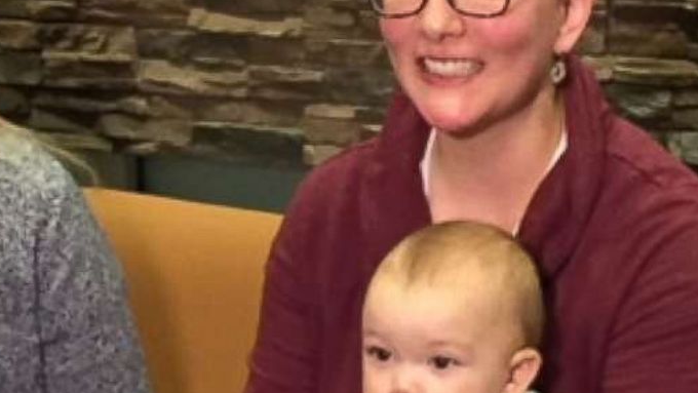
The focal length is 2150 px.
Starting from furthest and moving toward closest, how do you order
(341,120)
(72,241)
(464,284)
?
1. (341,120)
2. (72,241)
3. (464,284)

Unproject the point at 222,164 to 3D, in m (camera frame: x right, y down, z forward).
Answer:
(-0.22, -0.05, 3.73)

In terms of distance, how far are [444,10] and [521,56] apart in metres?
0.10

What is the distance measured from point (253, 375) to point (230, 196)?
116 cm

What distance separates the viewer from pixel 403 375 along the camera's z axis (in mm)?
2232

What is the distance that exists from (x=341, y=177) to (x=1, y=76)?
4.47 ft

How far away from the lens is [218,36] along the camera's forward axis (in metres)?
3.57

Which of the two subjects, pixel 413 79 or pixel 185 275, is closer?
pixel 413 79

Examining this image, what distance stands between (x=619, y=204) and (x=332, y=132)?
1133 millimetres

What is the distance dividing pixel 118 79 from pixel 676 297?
62.3 inches

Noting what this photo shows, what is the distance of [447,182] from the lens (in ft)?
8.24

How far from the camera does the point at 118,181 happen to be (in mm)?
3840

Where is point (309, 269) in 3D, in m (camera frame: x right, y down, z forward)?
(-0.05, 0.09, 2.59)

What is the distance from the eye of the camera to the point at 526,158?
96.9 inches

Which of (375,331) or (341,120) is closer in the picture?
(375,331)

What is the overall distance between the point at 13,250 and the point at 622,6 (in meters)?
0.96

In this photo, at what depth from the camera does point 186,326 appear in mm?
3231

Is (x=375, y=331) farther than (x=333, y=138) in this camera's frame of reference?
No

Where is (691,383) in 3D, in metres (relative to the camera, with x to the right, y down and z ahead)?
(0.37, 0.20, 2.32)

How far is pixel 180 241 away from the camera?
3241 millimetres

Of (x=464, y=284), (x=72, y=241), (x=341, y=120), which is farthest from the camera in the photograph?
(x=341, y=120)

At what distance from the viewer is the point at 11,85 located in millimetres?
3817

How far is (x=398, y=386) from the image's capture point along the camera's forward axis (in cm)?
223
